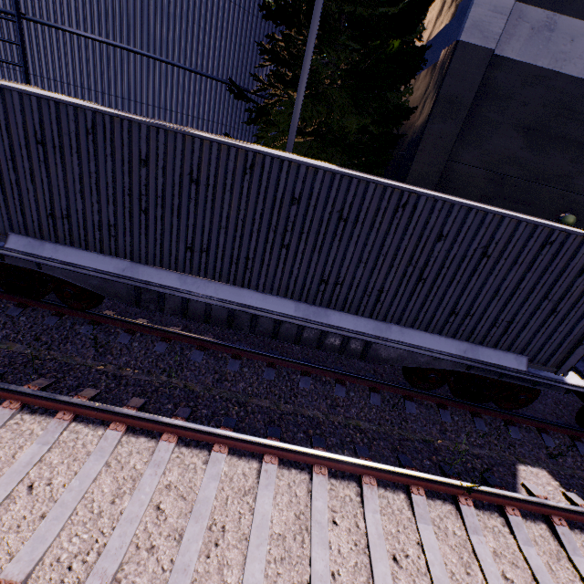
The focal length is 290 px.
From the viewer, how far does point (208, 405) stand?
5.21 meters

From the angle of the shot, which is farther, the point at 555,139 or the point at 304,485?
the point at 555,139

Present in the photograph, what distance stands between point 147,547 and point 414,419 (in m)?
4.99

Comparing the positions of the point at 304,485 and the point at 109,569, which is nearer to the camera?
the point at 109,569

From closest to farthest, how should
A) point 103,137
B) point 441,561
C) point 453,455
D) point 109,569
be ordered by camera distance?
point 109,569
point 441,561
point 103,137
point 453,455

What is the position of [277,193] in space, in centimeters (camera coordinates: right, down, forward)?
(-23, -160, 476)

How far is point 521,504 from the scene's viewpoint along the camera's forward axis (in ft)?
15.1

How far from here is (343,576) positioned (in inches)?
136

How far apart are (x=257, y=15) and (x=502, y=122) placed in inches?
352

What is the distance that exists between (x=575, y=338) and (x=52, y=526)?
8.50 metres

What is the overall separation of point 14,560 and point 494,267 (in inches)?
287

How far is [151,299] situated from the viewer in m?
5.72

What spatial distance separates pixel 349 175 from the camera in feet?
15.0

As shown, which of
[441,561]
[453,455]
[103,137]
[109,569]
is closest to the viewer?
[109,569]

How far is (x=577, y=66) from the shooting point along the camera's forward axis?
24.4 feet

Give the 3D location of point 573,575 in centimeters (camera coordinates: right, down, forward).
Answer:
(391, 393, 405)

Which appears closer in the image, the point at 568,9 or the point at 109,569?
the point at 109,569

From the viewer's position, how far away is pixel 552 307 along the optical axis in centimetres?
529

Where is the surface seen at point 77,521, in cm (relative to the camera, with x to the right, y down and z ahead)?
(-246, 263, 334)

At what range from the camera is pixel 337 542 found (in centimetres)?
374

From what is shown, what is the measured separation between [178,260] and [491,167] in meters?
9.06

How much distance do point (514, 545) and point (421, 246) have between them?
15.1 feet

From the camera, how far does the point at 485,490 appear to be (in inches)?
179
